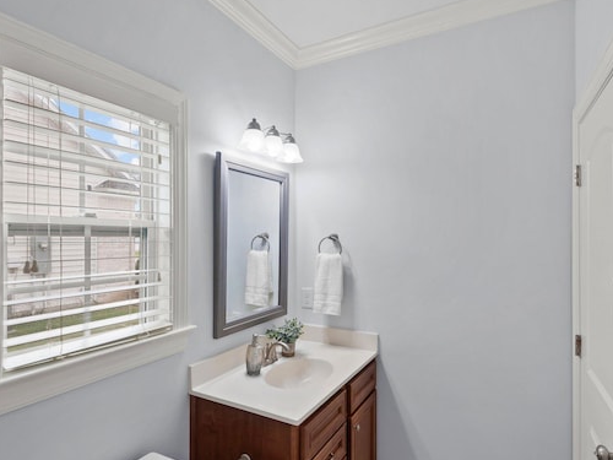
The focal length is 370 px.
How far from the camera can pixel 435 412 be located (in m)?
1.96

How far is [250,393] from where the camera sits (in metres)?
1.54

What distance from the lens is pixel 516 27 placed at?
181 centimetres

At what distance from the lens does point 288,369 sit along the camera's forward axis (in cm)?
196

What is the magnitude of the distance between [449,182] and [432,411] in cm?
122

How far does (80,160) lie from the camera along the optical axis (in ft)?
3.96

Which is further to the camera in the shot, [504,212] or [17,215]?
[504,212]

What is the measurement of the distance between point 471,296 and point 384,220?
60 cm

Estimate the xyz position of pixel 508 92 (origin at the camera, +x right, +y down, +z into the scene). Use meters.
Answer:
(0.99, -0.67, 1.83)

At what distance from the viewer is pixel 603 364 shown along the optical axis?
1184 mm

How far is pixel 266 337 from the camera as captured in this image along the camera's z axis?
6.19 feet

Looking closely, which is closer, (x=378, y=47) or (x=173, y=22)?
(x=173, y=22)

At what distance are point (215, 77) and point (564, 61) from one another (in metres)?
1.63

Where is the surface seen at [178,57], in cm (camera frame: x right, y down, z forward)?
(-55, -74, 157)

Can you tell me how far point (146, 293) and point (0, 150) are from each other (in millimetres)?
675

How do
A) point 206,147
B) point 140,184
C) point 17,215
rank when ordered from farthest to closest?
point 206,147 > point 140,184 > point 17,215

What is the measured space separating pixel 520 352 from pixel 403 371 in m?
0.59

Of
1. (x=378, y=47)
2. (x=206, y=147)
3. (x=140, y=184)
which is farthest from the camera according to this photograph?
(x=378, y=47)

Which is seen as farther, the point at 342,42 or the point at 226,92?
the point at 342,42

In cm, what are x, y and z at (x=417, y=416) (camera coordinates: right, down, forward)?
(60, 102, 200)

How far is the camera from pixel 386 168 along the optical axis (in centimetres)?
210

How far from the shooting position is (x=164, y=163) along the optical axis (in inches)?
59.4

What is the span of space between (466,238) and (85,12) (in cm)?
187
